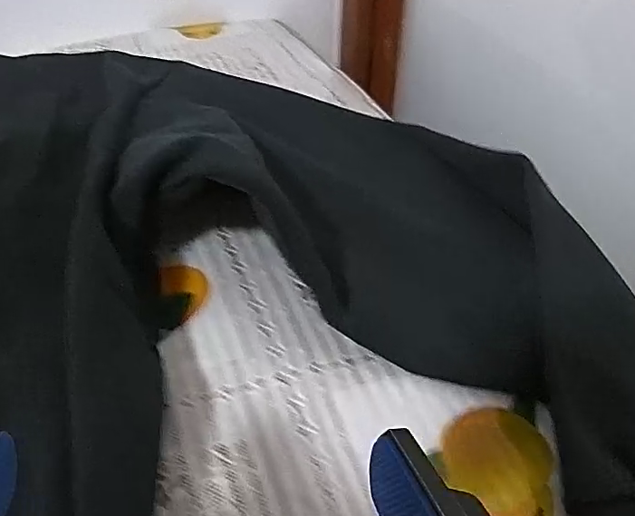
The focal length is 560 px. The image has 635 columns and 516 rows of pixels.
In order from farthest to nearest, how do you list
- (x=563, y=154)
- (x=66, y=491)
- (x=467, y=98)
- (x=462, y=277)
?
1. (x=467, y=98)
2. (x=563, y=154)
3. (x=462, y=277)
4. (x=66, y=491)

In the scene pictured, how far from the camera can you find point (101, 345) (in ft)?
0.63

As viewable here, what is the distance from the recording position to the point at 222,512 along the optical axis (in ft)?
0.59

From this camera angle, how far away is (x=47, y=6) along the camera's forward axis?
492mm

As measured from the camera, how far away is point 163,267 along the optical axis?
265mm

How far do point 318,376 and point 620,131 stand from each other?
26.5 cm

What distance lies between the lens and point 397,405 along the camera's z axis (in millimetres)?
222

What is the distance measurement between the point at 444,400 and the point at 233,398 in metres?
0.09

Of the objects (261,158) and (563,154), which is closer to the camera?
(261,158)

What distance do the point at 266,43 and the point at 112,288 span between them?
358 millimetres

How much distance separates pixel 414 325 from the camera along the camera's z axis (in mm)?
237

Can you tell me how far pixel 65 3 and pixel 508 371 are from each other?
0.53 meters

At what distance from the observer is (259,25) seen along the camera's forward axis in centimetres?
53.9

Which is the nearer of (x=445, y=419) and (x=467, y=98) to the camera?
(x=445, y=419)

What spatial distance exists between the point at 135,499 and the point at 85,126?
27.0 centimetres

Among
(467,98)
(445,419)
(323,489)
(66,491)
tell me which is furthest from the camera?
(467,98)

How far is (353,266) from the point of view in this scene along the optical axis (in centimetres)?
24.7

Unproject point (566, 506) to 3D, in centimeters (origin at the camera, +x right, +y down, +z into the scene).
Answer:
(10.3, 9.3, 19.3)

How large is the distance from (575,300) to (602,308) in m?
0.01

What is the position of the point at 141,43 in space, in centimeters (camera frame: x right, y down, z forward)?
(-15.7, -20.4, 48.9)

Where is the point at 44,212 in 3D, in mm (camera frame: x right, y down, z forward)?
(-145, -26, 279)

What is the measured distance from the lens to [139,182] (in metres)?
0.23

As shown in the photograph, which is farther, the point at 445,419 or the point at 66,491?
the point at 445,419
